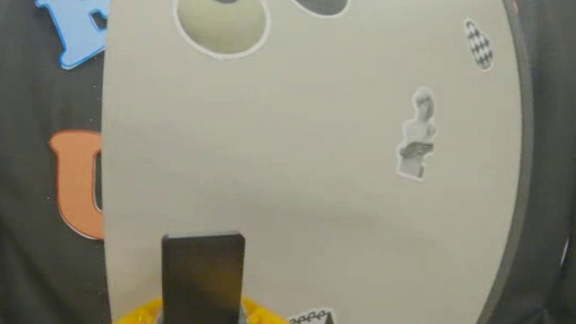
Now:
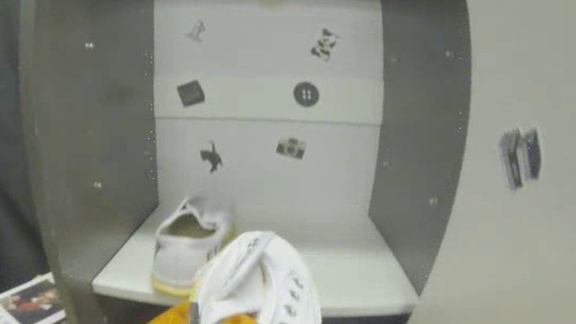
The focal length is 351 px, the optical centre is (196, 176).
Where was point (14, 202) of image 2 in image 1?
[36, 264]
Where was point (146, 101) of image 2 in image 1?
hidden
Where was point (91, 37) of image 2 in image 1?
hidden
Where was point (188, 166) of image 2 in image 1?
hidden
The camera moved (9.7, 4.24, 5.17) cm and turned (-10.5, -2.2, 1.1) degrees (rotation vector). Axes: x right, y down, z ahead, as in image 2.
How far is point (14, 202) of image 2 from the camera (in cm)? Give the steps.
Same point in image 1: (36, 264)
Lens distortion: too large to triangulate
Estimated depth ≈ 88.0 cm
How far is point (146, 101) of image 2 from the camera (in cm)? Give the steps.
Same point in image 1: hidden, so can't triangulate
Estimated depth ≈ 48.7 cm
